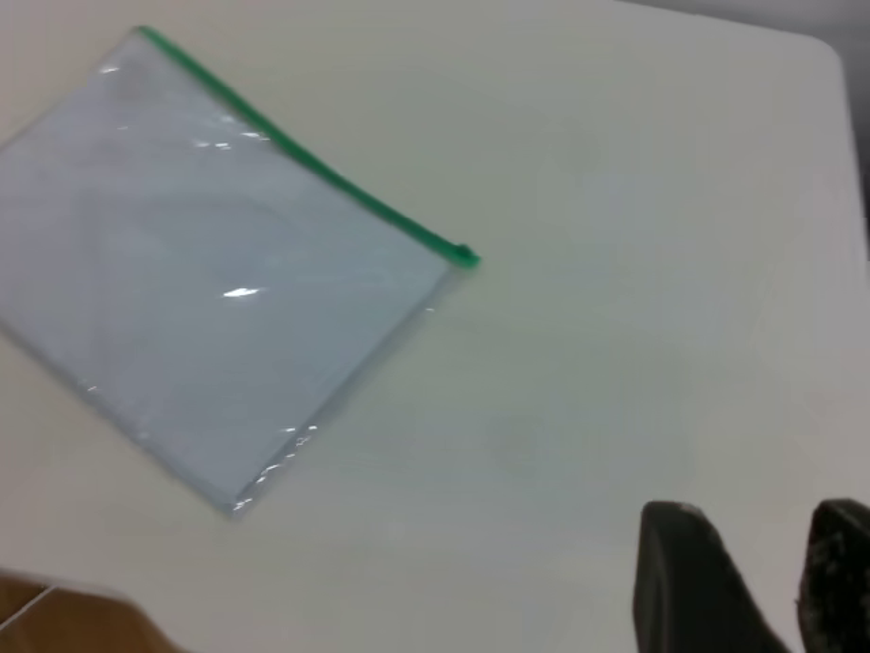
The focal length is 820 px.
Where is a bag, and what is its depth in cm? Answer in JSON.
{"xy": [218, 272], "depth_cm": 54.2}
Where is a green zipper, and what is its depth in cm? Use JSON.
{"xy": [299, 150], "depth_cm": 59.7}
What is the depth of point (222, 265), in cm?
54.6
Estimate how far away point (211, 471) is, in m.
0.48
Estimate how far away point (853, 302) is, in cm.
56.5
